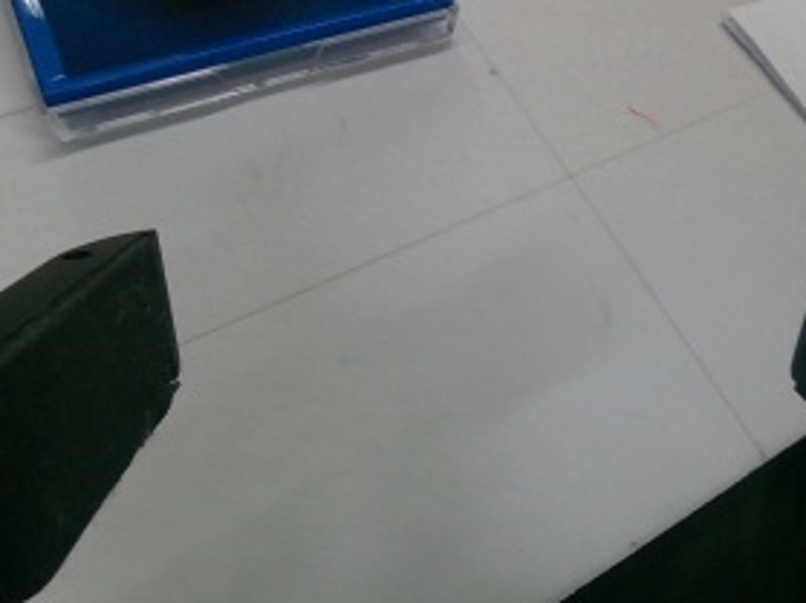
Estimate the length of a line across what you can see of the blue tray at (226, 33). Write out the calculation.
Actual size: about 11.4 cm
Opposite edges: (27, 54), (397, 54)
Apparent size = 397 - 27 = 370 px
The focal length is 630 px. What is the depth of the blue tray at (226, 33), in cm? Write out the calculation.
Distance = focal length * actual size / apparent size = 630 * 11.4 / 370 = 19.4 cm
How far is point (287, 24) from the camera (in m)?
0.201
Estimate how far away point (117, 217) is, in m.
0.184
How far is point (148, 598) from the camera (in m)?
0.147
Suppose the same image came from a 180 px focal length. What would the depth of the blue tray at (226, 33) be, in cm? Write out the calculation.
Distance = focal length * actual size / apparent size = 180 * 11.4 / 370 = 5.5 cm
